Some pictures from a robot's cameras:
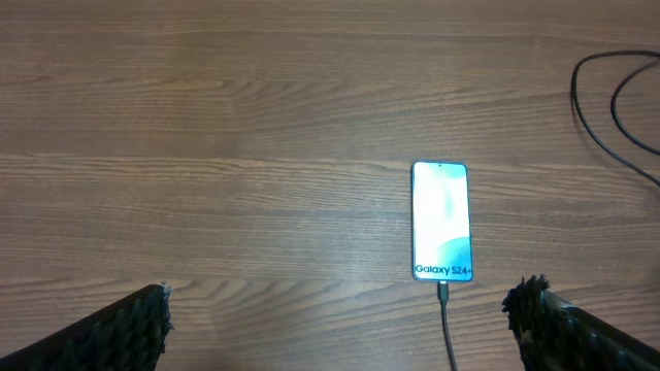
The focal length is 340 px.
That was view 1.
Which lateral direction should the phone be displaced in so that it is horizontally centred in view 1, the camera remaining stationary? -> left
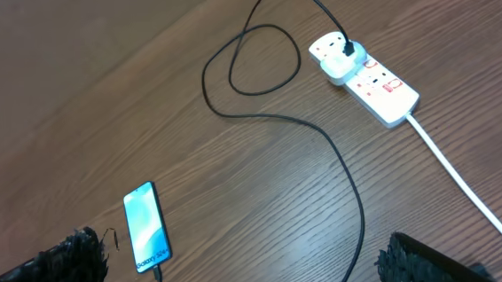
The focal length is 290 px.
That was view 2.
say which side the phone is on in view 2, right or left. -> left
